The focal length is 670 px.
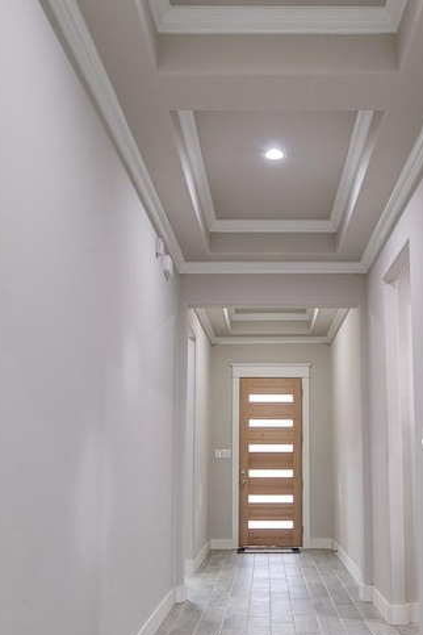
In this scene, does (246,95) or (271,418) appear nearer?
(246,95)

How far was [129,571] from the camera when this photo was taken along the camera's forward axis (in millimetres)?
3458

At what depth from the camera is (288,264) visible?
545 cm

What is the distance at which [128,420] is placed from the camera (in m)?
3.51

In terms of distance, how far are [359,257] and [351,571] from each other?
3.11 meters

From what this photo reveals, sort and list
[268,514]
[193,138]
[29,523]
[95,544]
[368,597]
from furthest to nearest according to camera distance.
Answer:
1. [268,514]
2. [368,597]
3. [193,138]
4. [95,544]
5. [29,523]

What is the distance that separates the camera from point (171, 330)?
5.15m

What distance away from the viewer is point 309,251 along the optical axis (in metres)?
5.29

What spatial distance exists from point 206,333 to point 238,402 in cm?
116

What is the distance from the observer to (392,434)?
456 centimetres

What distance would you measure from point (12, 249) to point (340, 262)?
3807mm

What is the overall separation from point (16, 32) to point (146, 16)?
2.42 feet

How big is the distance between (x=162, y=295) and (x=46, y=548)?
8.87 ft

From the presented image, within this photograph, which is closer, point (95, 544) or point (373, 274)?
point (95, 544)

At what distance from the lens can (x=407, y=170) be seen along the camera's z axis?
143 inches

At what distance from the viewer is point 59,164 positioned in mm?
2423

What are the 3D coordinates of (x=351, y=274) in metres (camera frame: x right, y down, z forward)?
(1.16, -0.35, 5.48)

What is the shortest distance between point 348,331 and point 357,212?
2.58 m

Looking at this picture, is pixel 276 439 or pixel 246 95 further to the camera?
pixel 276 439

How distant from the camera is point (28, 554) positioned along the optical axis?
78.7 inches

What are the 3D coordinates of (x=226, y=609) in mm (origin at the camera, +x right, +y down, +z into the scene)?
(112, 2184, 4831)

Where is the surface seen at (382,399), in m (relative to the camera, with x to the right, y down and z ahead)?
(1.26, 0.60, 4.80)

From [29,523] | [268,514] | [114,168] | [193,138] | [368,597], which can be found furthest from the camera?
[268,514]
